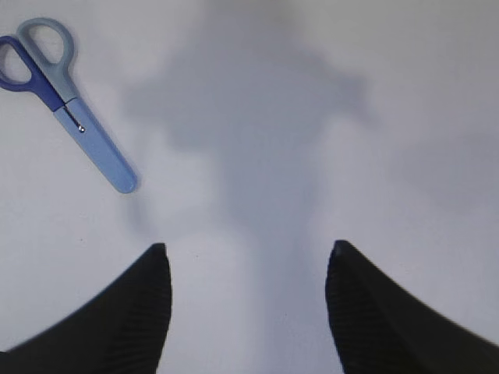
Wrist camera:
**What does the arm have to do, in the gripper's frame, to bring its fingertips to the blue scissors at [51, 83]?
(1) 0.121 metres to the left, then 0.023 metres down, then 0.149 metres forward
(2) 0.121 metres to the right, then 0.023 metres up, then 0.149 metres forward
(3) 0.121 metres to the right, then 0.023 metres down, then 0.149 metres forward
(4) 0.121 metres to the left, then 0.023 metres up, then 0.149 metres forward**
4

